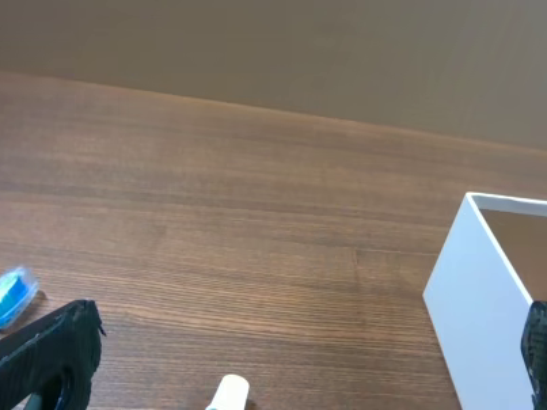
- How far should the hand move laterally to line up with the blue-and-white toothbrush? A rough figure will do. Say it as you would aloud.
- Seven inches to the left.
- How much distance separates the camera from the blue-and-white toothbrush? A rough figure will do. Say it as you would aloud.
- Ten inches.
